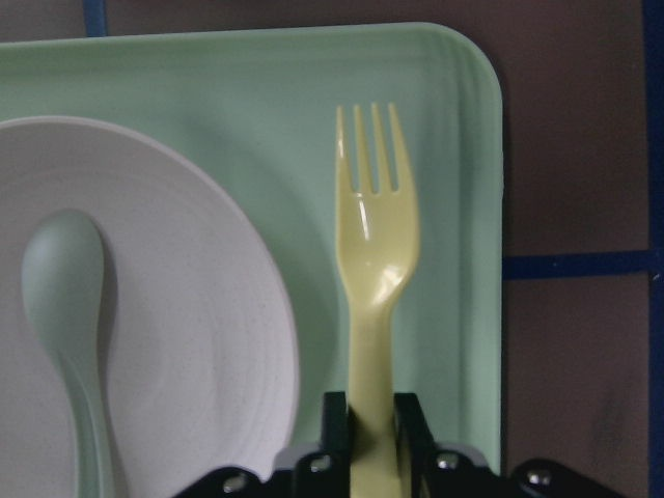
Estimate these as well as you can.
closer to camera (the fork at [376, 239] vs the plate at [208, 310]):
fork
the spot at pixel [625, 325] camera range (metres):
0.20
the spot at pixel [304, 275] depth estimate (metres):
0.21
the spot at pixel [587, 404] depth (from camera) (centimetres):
21
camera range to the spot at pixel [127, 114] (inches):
8
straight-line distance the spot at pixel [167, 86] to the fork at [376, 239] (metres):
0.12
